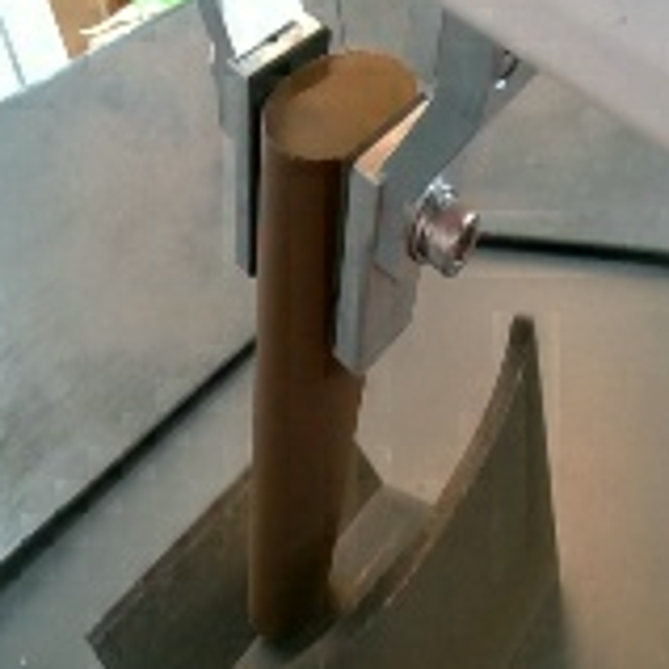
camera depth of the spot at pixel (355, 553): 9.8 inches
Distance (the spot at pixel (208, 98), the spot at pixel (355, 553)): 12.2 inches
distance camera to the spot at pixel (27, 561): 12.7 inches
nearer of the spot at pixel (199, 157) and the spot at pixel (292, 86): The spot at pixel (292, 86)
